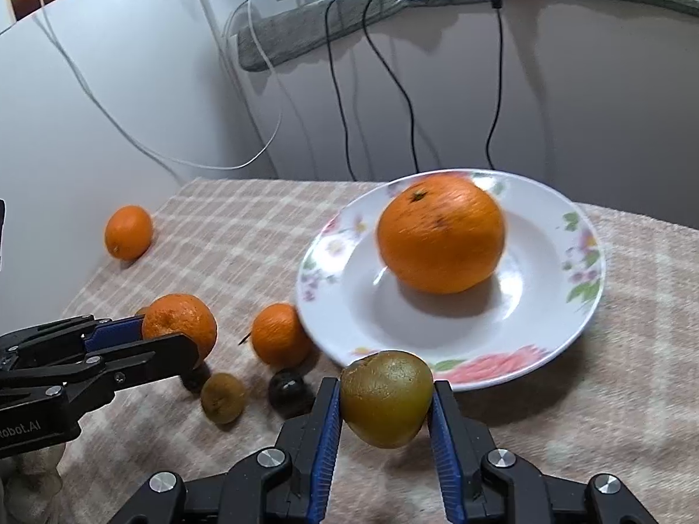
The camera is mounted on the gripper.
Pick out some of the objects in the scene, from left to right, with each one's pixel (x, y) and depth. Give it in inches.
large orange fruit: [128, 233]; 13.5 in
large orange fruit: [279, 339]; 7.4 in
dark round fruit: [289, 394]; 6.9 in
large orange fruit: [443, 234]; 6.7 in
white floral plate: [547, 285]; 7.3 in

